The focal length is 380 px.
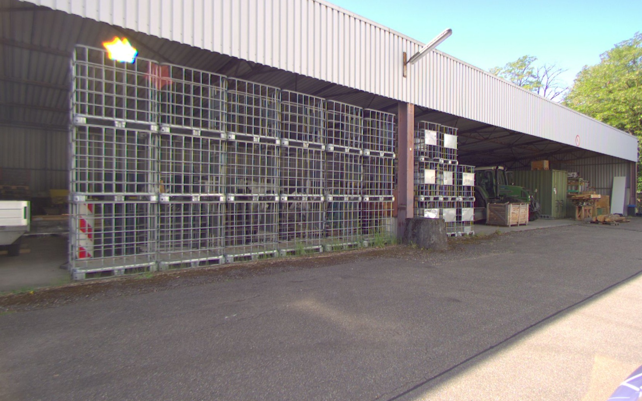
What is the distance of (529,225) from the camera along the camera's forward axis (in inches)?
656

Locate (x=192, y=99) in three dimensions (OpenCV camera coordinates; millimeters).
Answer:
(-2265, -1713, 6749)

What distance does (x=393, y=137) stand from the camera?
33.7 ft

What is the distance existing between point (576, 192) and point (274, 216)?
71.9 ft

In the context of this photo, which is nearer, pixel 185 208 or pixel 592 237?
pixel 185 208

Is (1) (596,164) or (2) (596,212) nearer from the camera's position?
(2) (596,212)

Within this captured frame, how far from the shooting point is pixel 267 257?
789 centimetres

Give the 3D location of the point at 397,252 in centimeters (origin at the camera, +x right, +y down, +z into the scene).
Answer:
(184, 119, 906)

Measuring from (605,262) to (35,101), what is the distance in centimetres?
1831

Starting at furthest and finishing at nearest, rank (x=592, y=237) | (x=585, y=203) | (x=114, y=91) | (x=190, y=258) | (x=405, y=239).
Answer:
(x=585, y=203) → (x=592, y=237) → (x=405, y=239) → (x=190, y=258) → (x=114, y=91)

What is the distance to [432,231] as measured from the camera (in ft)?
32.2

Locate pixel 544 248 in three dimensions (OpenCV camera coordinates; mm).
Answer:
(5928, 1229, 10020)

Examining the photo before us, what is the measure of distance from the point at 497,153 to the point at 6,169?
1252 inches

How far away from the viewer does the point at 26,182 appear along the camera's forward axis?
16774 millimetres

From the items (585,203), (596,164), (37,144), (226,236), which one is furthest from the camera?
(596,164)

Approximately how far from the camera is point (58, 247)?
29.7ft

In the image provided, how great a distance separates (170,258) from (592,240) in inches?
481

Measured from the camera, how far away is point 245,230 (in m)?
7.50

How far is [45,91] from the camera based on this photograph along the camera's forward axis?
13.4 meters

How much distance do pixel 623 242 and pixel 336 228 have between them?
861 cm

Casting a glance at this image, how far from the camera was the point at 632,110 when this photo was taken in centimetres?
3437

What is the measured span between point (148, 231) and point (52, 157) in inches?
544
